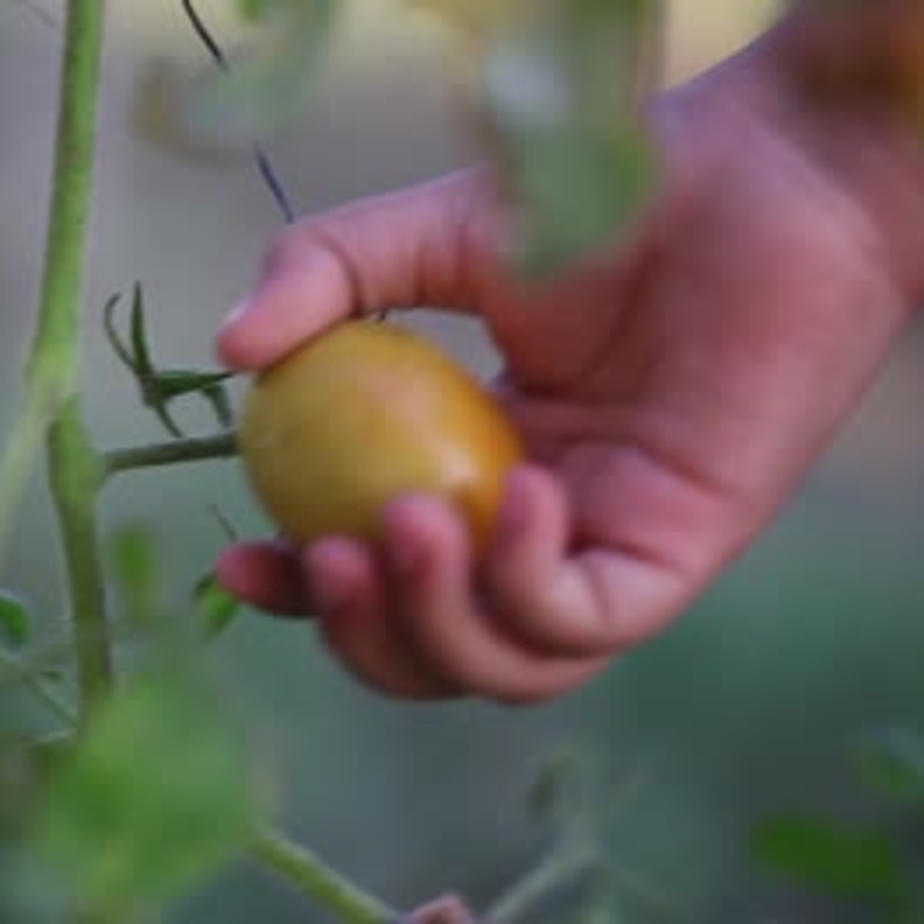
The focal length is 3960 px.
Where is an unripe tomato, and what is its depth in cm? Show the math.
Pixel: (372, 435)
Endpoints: (239, 432), (519, 442)
Span in pixels = √((519 − 239)² + (442 − 432)²) = 280 px
Physical span ≈ 4.8 cm
Depth = focal length × physical span / span in pixels = 3960 × 4.8 / 280 = 67.9 cm
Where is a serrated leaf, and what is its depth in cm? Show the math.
Pixel: (141, 803)
Endpoints: (36, 918), (222, 715)
Span in pixels = √((222 − 36)² + (918 − 715)²) = 275 px
Physical span ≈ 3.6 cm
Depth = focal length × physical span / span in pixels = 3960 × 3.6 / 275 = 51.8 cm
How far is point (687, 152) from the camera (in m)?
0.729
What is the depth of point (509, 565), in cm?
65.7
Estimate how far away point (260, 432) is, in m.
0.685
